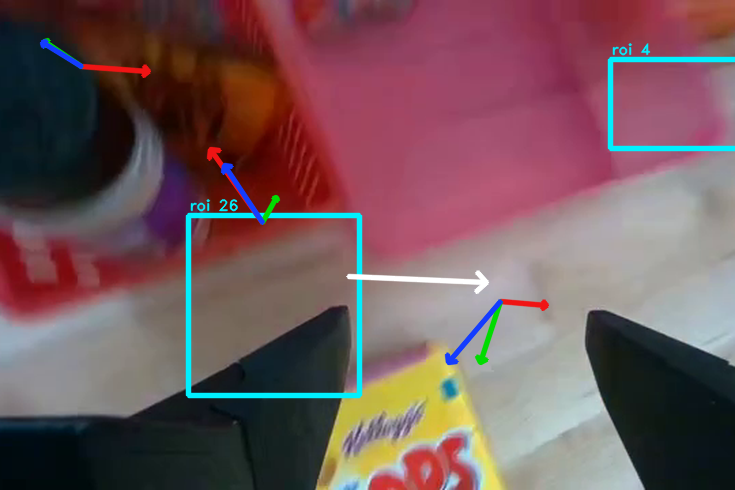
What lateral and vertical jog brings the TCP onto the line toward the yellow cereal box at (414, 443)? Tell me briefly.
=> The offset is 16 mm to the left and 75 mm down.
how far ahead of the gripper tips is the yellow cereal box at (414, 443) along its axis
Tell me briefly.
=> Approx. 39 mm.
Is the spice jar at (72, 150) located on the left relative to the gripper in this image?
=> yes
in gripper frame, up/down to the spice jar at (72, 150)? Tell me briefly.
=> Move 43 mm up.
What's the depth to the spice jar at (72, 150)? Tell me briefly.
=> About 98 mm.
